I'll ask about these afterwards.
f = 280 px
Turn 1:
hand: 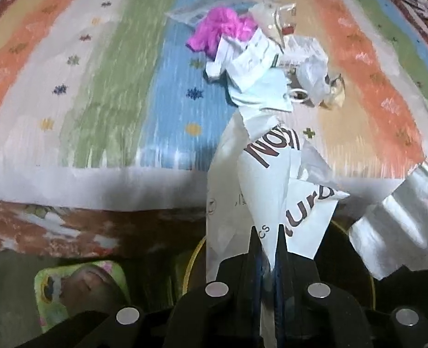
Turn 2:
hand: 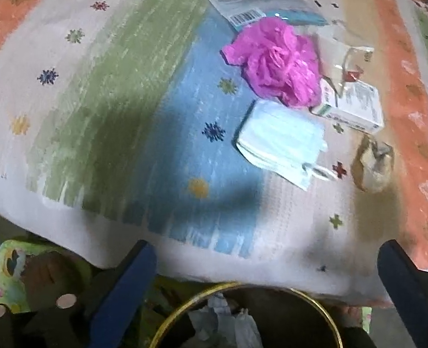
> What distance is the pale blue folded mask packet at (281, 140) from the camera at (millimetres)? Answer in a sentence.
The camera sees the pale blue folded mask packet at (281, 140) at a depth of 273 mm.
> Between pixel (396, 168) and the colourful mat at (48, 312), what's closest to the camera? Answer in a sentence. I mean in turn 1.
Comparing pixel (396, 168) and the colourful mat at (48, 312), the smaller distance from the camera belongs to pixel (396, 168).
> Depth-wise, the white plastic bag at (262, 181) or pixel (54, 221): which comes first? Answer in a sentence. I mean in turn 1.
Of the white plastic bag at (262, 181) and pixel (54, 221), the shallower in depth is the white plastic bag at (262, 181).
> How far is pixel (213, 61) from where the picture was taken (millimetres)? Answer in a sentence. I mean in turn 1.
The z-distance from the camera to pixel (213, 61) is 394 mm.
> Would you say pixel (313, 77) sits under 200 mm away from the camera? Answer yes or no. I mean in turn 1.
No
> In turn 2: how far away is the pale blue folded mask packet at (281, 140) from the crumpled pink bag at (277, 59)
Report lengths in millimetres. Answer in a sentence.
Taking depth into account, the crumpled pink bag at (277, 59) and the pale blue folded mask packet at (281, 140) are 82 mm apart.
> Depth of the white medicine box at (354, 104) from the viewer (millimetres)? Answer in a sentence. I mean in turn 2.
From the look of it, the white medicine box at (354, 104) is 310 mm from the camera.
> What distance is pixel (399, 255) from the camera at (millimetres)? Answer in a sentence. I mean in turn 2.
Pixel (399, 255) appears at a camera distance of 83 mm.
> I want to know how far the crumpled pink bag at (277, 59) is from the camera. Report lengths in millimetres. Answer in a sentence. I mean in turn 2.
The distance from the camera to the crumpled pink bag at (277, 59) is 262 mm.
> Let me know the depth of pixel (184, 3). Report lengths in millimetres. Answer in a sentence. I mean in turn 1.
The camera depth at pixel (184, 3) is 478 mm.
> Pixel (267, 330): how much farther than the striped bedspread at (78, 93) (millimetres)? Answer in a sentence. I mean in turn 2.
Subtracting the depth of the striped bedspread at (78, 93) from that of pixel (267, 330) gives 196 mm.
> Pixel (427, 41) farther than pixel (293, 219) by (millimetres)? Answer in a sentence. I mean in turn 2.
Seen from the camera, pixel (427, 41) lies further off than pixel (293, 219) by about 273 mm.
